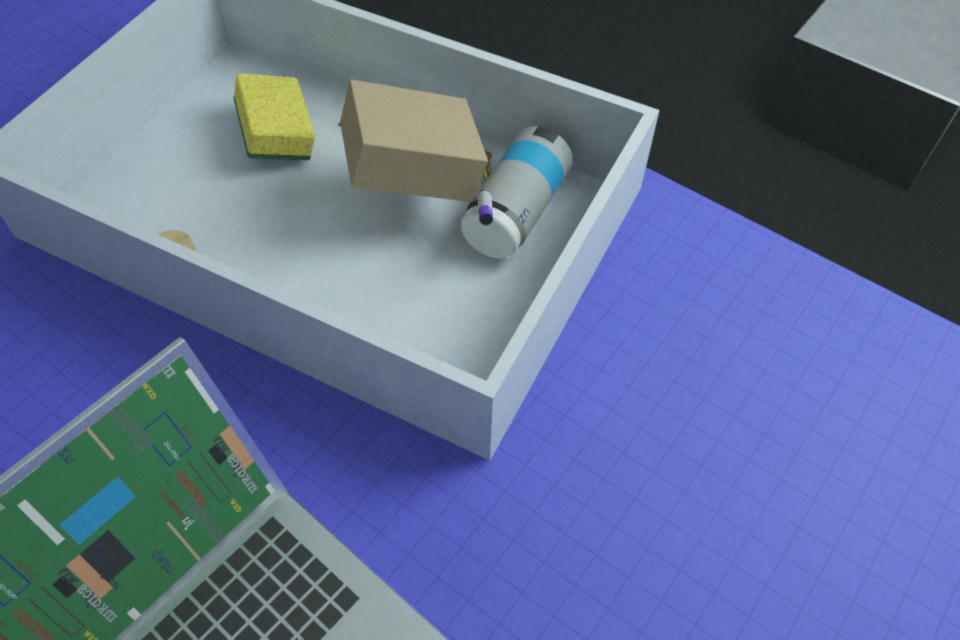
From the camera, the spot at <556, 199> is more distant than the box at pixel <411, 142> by 0.140 metres.
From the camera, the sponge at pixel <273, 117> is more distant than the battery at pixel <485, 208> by 0.131 metres.
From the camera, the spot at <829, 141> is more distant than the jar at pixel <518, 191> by 1.219 metres.
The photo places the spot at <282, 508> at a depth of 0.772 metres.
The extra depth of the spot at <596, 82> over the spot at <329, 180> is 1.295 metres.
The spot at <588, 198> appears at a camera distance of 1.005 metres.
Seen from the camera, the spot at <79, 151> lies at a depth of 0.987 metres.
